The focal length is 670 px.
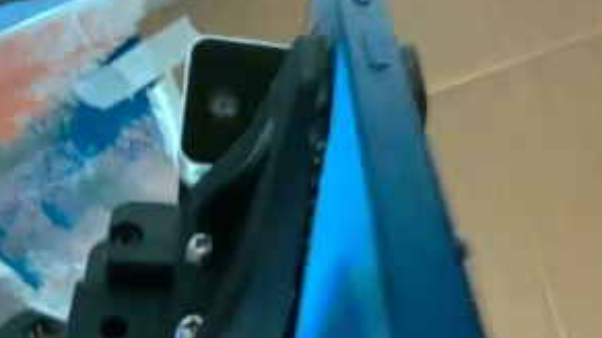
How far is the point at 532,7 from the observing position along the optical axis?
766 millimetres

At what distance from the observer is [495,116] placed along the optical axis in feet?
2.58

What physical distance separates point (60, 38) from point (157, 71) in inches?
5.69

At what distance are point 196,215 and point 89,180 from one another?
81.5cm

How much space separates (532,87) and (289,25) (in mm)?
300

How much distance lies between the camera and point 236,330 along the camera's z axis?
4.51 inches

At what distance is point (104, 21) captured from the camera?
0.90m

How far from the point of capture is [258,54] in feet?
0.67

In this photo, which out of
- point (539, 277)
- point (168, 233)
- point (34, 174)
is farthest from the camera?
point (34, 174)

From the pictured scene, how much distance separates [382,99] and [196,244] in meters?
0.06

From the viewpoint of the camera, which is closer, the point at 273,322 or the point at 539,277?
the point at 273,322

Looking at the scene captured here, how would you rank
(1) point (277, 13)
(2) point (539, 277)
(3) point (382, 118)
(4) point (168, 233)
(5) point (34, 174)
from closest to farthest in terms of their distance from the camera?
(3) point (382, 118), (4) point (168, 233), (2) point (539, 277), (1) point (277, 13), (5) point (34, 174)

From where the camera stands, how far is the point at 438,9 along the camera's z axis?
2.606ft

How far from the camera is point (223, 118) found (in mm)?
198

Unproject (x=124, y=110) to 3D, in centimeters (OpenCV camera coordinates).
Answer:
(-23.1, -7.5, 90.0)

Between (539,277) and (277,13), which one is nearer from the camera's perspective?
(539,277)

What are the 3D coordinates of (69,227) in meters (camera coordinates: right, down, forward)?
(-0.319, 0.082, 0.927)

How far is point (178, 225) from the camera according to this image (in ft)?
0.53

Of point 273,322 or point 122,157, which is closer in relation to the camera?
point 273,322

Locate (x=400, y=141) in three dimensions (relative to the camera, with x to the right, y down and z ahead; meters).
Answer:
(0.014, -0.004, 0.091)

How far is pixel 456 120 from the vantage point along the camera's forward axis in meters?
0.80

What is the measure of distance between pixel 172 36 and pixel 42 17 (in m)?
0.19
